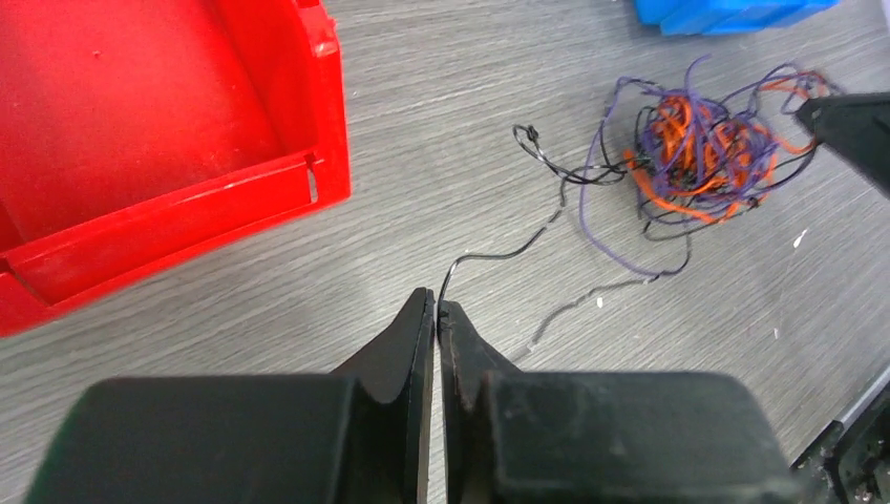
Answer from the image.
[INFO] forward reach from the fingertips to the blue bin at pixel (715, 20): 0.219 metres
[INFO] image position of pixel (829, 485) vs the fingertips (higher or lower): Lower
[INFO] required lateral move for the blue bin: Right
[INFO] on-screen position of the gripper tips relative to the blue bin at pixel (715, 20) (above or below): Below
